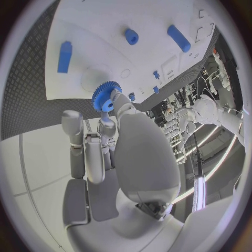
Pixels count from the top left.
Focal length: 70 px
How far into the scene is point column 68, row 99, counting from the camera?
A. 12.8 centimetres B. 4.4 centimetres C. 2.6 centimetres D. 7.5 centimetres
A.
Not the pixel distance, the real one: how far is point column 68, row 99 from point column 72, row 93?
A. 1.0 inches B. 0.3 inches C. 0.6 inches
A.
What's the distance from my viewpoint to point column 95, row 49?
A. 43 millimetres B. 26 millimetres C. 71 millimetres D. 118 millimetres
C.
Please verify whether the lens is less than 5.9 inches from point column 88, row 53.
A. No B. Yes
B.
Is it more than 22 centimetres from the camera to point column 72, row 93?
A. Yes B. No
B.
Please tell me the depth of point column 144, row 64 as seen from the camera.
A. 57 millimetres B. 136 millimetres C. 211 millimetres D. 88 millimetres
B.
